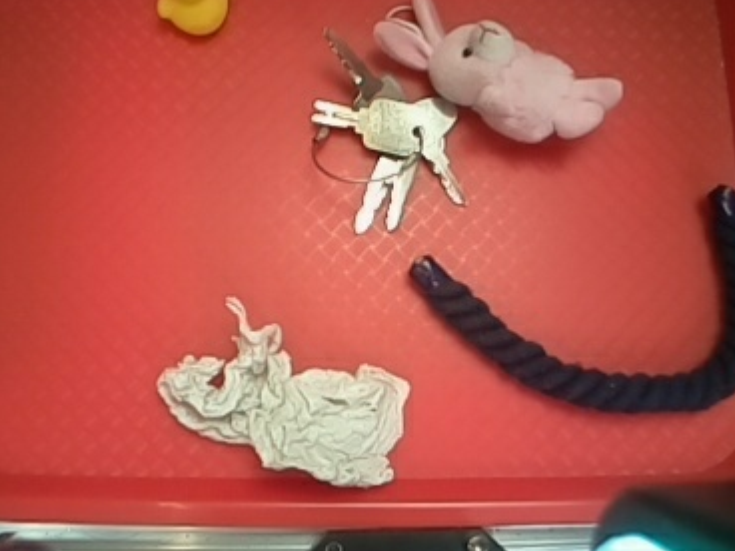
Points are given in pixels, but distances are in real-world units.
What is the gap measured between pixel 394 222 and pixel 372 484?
4.57 inches

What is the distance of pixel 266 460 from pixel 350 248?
0.101m

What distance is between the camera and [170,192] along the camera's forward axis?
303 mm

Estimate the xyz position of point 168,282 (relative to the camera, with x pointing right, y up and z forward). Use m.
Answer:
(-0.090, -0.003, 0.296)

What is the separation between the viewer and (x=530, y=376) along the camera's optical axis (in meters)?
0.287

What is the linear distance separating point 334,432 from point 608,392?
0.120m

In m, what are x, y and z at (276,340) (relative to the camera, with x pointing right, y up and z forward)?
(-0.040, -0.028, 0.289)

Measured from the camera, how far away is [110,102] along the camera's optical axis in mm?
310

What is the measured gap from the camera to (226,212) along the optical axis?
0.302 meters

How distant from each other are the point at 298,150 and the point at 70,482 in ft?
0.592

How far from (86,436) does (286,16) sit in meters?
0.217

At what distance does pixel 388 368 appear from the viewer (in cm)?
29.2

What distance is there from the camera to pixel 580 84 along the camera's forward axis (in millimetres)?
276

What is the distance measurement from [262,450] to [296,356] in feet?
0.143

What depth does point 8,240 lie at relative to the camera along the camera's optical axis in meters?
0.296

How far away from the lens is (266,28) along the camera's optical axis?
32.0cm

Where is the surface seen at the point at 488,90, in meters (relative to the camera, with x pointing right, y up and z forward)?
(0.050, 0.077, 0.280)

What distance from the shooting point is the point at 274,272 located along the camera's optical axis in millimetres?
298
